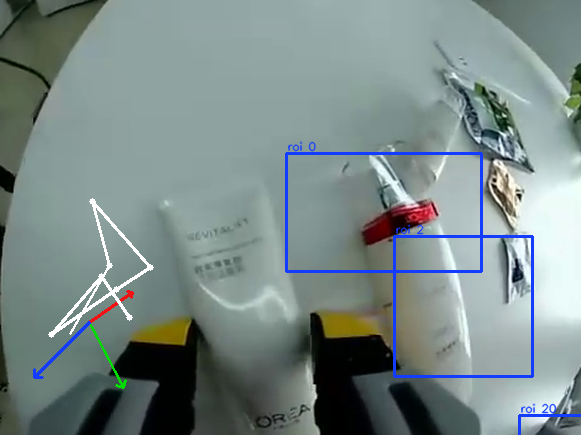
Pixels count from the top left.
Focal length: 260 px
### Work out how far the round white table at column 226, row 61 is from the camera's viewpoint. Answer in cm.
around 17.5 cm

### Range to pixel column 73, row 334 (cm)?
around 10.2 cm

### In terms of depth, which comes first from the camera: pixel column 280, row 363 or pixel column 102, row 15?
pixel column 280, row 363

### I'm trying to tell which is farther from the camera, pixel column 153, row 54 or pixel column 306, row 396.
pixel column 153, row 54

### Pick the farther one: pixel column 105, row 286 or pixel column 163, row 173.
pixel column 163, row 173

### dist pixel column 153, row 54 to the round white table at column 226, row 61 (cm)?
around 6.6 cm

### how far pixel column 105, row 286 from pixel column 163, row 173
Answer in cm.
around 7.6 cm

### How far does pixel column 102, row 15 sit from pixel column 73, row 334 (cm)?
around 33.4 cm

